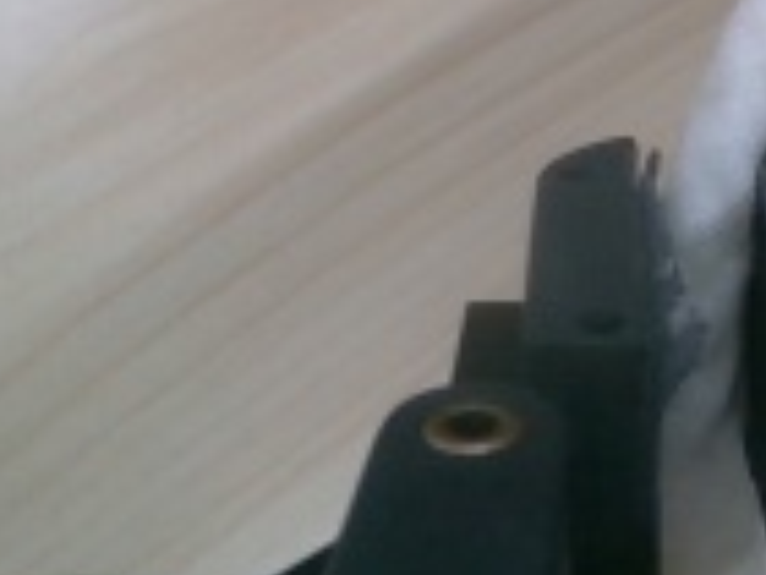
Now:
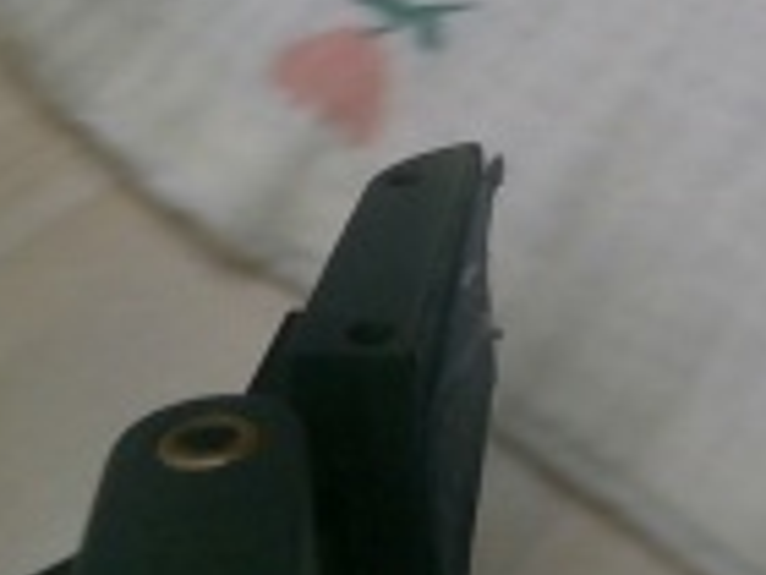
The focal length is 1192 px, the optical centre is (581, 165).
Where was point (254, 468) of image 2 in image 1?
on the gripper
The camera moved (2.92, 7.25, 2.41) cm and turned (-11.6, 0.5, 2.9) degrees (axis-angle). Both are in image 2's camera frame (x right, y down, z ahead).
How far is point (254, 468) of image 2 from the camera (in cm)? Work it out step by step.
Match in image 1: it moves with the camera, so can't triangulate
Estimated depth ~ 6.6 cm
